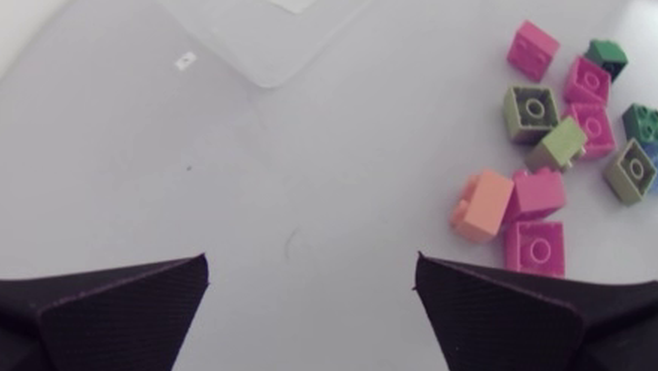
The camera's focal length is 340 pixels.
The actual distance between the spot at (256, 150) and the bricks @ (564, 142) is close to 197 mm.
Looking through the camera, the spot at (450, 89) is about 216 mm away.
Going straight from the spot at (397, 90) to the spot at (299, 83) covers 70 mm.
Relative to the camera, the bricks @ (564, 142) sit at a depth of 162 mm.
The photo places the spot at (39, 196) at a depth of 253 mm.
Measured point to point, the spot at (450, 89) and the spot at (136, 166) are 243 mm apart.
